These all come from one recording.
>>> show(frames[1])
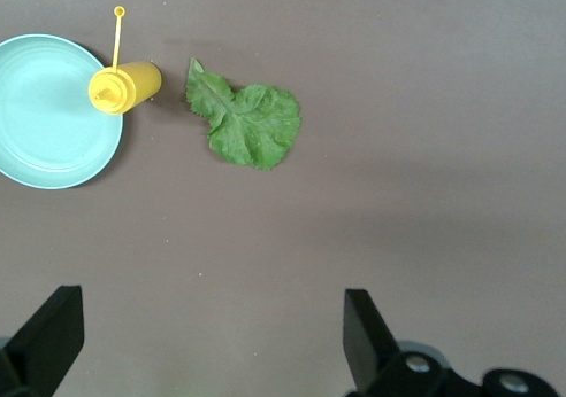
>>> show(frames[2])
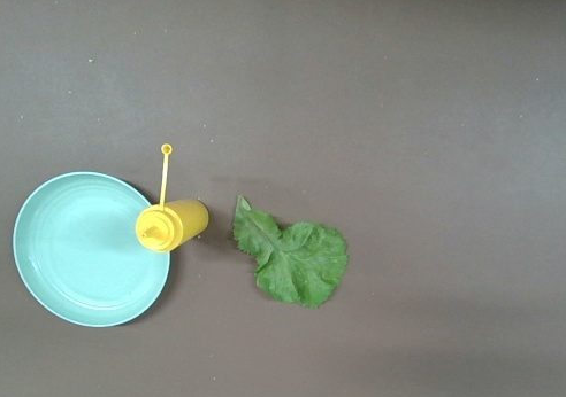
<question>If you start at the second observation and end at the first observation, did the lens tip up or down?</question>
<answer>down</answer>
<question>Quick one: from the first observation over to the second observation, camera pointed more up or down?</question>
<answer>up</answer>
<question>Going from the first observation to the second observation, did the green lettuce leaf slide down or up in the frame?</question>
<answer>down</answer>
